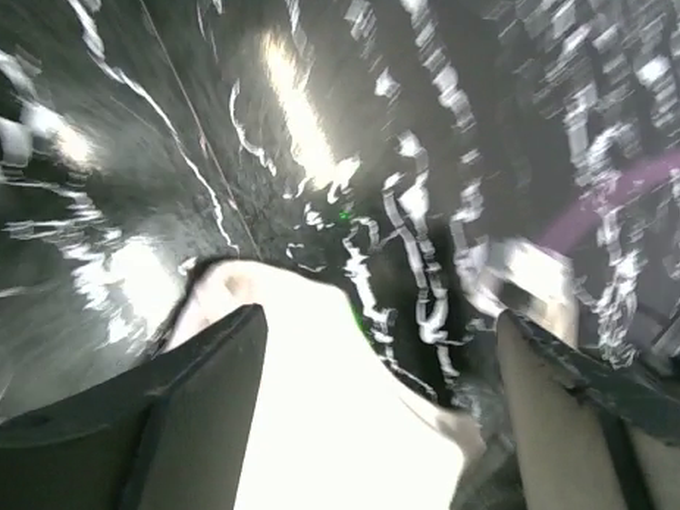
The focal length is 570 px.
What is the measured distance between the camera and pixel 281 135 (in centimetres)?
25.4

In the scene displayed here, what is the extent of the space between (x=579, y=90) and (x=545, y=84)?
0.037 m

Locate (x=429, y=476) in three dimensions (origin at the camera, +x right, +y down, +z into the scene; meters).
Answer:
(0.057, 0.140, 0.359)

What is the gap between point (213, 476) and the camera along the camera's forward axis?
0.111 metres

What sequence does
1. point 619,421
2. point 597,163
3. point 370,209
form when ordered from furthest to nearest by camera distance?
point 597,163 > point 370,209 > point 619,421

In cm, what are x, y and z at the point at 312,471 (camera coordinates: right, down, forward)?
(-1.4, 11.3, 30.4)

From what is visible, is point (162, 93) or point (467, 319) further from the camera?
point (467, 319)

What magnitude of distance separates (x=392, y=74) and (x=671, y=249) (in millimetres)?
348

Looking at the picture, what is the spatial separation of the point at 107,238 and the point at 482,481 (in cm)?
24.8

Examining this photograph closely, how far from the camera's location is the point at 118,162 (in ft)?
0.720

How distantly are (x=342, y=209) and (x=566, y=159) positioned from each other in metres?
0.180

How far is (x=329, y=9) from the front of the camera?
9.99 inches

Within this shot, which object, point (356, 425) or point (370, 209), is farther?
point (356, 425)

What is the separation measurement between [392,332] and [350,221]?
71mm

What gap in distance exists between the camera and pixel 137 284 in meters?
0.233

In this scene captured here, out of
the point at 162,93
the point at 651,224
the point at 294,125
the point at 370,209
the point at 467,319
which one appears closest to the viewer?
the point at 162,93

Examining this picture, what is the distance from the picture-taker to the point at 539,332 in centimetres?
12.0

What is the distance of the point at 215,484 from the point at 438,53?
24.6cm

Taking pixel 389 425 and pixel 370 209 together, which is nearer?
pixel 370 209

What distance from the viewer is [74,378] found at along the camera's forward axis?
22.7cm

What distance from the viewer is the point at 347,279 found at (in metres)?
0.290

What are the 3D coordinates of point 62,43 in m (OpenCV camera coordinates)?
(-0.094, -0.072, 0.202)

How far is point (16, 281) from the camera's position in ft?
0.688
